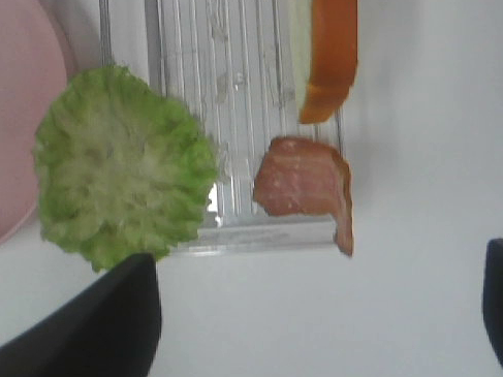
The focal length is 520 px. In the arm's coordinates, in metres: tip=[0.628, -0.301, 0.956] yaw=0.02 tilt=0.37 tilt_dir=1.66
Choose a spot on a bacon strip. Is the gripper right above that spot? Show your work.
Bacon strip: pixel (303, 178)
Where the gripper would land: (314, 204)
Gap right in the picture ≈ -0.007 m
Gap up in the picture ≈ 0.015 m
Picture right, in the arm's axes = (cos(yaw), sin(yaw)) = (cos(0.02), sin(0.02)) = (1.000, 0.020)
Picture up, in the arm's axes = (-sin(yaw), cos(yaw)) = (-0.020, 1.000)
Move = gap right · picture right + gap up · picture up = -0.007 · (1.000, 0.020) + 0.015 · (-0.020, 1.000) = (-0.007, 0.015) m
Goal = tip + move = (0.628, -0.301) + (-0.007, 0.015) = (0.621, -0.286) m
Distance to move = √((-0.007)² + 0.015²) = 0.017 m
Lined up (within 0.02 m)? 0.017 < 0.02, so yes
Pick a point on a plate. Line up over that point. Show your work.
Plate: pixel (27, 64)
Where the gripper would land: (314, 204)
Gap right in the picture ≈ -0.176 m
Gap up in the picture ≈ 0.085 m
Picture right, in the arm's axes = (cos(yaw), sin(yaw)) = (cos(0.02), sin(0.02)) = (1.000, 0.020)
Picture up, in the arm's axes = (-sin(yaw), cos(yaw)) = (-0.020, 1.000)
Move = gap right · picture right + gap up · picture up = -0.176 · (1.000, 0.020) + 0.085 · (-0.020, 1.000) = (-0.178, 0.081) m
Goal = tip + move = (0.628, -0.301) + (-0.178, 0.081) = (0.450, -0.220) m
Distance to move = √((-0.178)² + 0.081²) = 0.196 m
Lined up already (within 0.02 m)? 0.196 ≥ 0.02, so no
